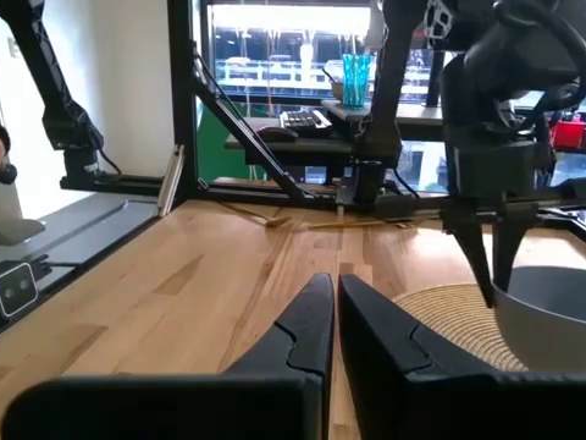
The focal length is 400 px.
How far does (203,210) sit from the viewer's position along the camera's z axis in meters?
0.72

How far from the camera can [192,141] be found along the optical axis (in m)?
0.76

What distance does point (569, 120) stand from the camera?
2.08 meters

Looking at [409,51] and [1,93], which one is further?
[1,93]

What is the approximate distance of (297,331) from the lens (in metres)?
0.07

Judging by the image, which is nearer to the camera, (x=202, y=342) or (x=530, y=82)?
(x=530, y=82)

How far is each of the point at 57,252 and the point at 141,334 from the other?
0.789ft

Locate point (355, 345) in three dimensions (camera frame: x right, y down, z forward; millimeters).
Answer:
(13, 27, 84)

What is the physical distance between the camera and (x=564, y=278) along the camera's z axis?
0.35 m

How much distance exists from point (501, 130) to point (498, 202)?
55 mm

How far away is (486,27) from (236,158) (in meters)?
0.76

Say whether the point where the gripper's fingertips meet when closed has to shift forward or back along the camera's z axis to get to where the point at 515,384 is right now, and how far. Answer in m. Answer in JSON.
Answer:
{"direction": "back", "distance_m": 0.073}

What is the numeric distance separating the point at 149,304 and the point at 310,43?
3.22 meters

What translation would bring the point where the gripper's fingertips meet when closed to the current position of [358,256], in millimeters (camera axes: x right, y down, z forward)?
(81, 33, 460)

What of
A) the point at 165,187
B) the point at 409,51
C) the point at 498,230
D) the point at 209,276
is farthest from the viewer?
the point at 165,187

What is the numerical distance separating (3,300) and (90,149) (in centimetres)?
45.8

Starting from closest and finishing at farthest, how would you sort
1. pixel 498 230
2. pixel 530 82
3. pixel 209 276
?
pixel 530 82, pixel 498 230, pixel 209 276

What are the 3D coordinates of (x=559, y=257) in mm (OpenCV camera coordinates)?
(407, 57, 596)

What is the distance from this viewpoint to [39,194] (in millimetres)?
2359

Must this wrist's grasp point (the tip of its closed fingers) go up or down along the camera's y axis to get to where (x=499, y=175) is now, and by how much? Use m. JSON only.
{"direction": "up", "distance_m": 0.051}

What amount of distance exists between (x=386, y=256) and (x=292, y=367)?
20.91 inches

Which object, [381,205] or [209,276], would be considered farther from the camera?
[209,276]

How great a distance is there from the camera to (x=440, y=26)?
32.0cm

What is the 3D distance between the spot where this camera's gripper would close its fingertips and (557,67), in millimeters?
238

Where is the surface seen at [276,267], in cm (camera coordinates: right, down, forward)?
(-2.2, 6.2, 52.9)

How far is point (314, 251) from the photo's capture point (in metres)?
0.58

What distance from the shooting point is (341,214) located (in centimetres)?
72.9
